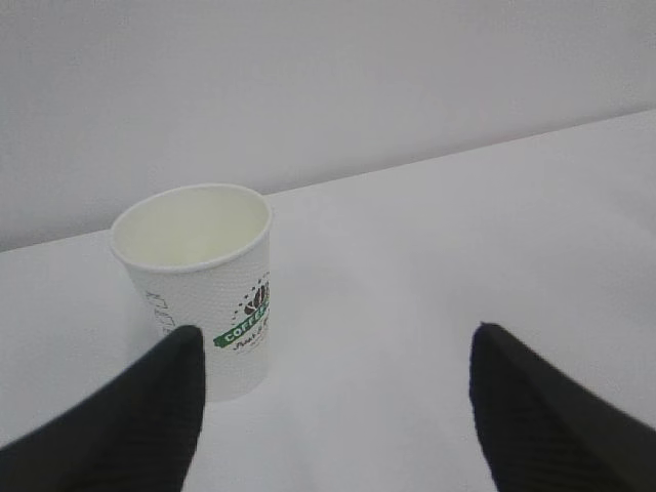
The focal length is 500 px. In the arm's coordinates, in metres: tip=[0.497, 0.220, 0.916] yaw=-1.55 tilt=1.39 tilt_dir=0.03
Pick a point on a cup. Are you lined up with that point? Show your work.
Cup: at (200, 288)
Where the gripper would land if lowered vertically: below the image
Error right in the image ≈ -0.069 m
Error up in the image ≈ 0.117 m
Image right, in the arm's axes = (cos(yaw), sin(yaw)) = (cos(-1.55), sin(-1.55)) = (0.021, -1.000)
Image up, in the arm's axes = (-sin(yaw), cos(yaw)) = (1.000, 0.021)
Move = error right × image right + error up × image up = -0.069 × (0.021, -1.000) + 0.117 × (1.000, 0.021) = (0.116, 0.071) m
Goal = tip + move = (0.497, 0.220) + (0.116, 0.071) = (0.613, 0.291) m
Distance to move = √(0.116² + 0.071²) = 0.136 m
Lined up (within 0.02 m)? 0.136 ≥ 0.02, so no
